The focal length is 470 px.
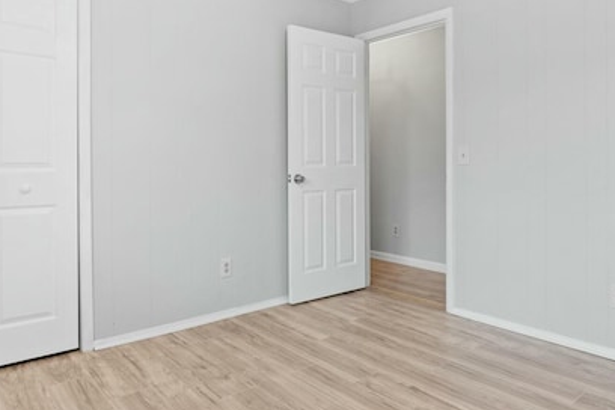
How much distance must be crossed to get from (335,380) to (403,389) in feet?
1.04

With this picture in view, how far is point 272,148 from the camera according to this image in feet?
11.2

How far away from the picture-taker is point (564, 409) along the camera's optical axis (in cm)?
217

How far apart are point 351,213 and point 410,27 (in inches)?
59.3

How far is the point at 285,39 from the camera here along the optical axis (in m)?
3.45

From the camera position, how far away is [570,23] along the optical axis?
108 inches

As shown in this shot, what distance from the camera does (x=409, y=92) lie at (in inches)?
195

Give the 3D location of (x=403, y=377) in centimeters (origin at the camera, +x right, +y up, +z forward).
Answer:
(46, -84, 240)

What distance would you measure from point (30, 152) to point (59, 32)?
674mm

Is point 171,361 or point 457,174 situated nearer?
point 171,361

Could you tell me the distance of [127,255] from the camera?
2.71 metres

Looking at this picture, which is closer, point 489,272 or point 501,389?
point 501,389

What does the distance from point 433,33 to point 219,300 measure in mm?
3376

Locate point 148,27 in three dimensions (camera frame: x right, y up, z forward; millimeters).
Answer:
(-974, 1083, 2704)

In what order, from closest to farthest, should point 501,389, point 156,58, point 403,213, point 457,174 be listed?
point 501,389, point 156,58, point 457,174, point 403,213

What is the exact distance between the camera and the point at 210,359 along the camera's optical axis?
2.55 metres

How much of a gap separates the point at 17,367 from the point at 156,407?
2.96 ft

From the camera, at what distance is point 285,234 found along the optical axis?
3552mm

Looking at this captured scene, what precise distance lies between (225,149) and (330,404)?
5.76 feet

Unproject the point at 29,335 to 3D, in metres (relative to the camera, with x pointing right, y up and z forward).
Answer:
(-1.48, -0.69, 2.40)

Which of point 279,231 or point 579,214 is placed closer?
point 579,214

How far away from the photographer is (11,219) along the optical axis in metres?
2.30

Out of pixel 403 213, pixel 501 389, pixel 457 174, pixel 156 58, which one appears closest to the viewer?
pixel 501 389
